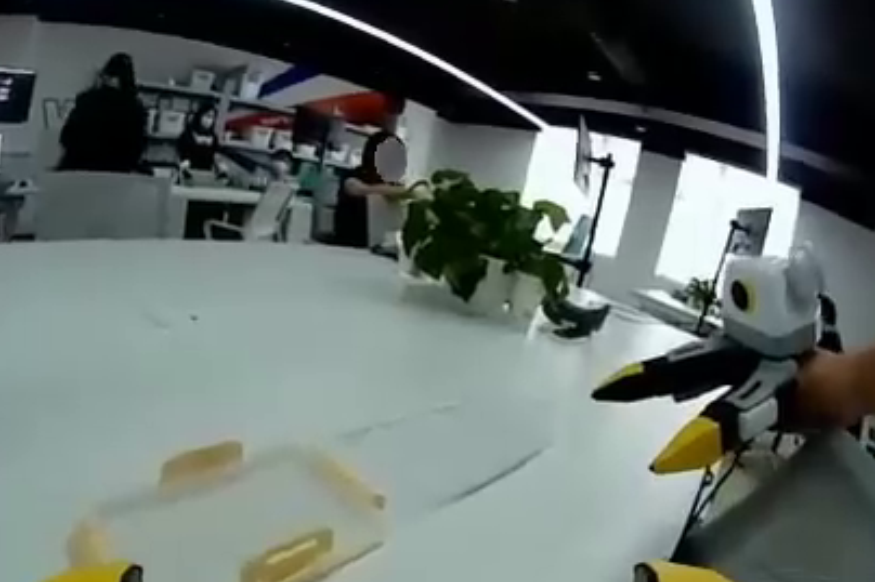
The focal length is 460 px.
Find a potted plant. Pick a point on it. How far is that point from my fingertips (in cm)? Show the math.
Where the fingertips would meet: pixel (401, 533), depth ≈ 12.4 cm
Potted plant: pixel (468, 236), depth ≈ 87.9 cm
Forward = object depth − fingertip depth = 87.9 − 12.4 = 75.5 cm
Right of the fingertips ≈ 11.8 cm
Down from the fingertips ≈ -28.6 cm
Total distance = √(forward² + right² + down²) = √(75.5² + 11.8² + (-28.6)²) = 81.6 cm
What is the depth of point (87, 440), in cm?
28.6
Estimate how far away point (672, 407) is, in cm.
68.6
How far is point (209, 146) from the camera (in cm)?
377.5
